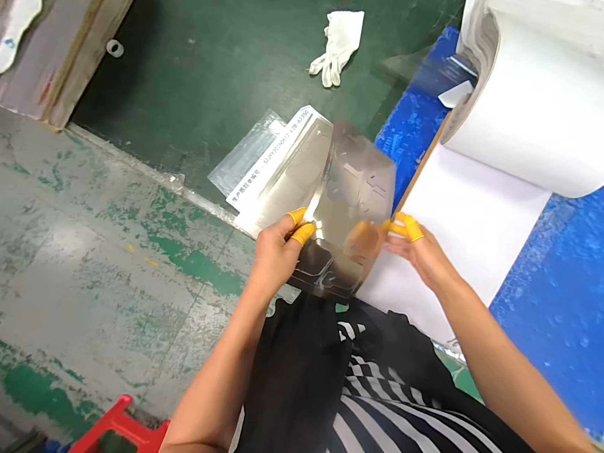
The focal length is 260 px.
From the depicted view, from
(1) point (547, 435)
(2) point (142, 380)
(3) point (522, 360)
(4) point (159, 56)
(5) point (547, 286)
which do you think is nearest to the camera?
(1) point (547, 435)

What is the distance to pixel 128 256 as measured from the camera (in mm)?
1521

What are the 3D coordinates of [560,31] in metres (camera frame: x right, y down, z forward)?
(0.529, -0.399, 0.532)

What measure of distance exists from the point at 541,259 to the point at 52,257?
2.219m

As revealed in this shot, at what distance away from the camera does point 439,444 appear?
0.588 ft

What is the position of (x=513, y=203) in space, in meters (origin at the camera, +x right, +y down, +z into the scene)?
(0.438, -0.047, 0.539)

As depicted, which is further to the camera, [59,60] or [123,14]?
[123,14]

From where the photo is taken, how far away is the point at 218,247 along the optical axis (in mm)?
1433

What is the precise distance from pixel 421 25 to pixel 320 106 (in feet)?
0.936

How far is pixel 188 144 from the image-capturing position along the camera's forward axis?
24.86 inches

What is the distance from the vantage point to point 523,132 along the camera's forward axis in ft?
1.646

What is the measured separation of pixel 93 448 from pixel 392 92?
2.123 metres

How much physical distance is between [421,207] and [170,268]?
1.382m

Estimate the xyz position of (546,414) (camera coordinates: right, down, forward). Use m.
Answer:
(0.282, 0.217, 0.300)

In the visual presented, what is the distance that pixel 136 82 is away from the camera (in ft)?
2.120

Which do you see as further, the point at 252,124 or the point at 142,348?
the point at 142,348

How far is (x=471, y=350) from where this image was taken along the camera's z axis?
0.365 m

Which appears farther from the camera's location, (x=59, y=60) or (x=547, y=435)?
(x=59, y=60)

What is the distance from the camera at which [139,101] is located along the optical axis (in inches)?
25.46

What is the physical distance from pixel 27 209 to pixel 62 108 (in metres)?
1.611

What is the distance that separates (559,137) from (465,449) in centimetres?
54.5

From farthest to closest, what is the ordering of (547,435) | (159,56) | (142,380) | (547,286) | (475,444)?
(142,380) > (159,56) > (547,286) > (547,435) > (475,444)

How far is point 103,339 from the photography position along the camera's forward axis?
1.488 meters
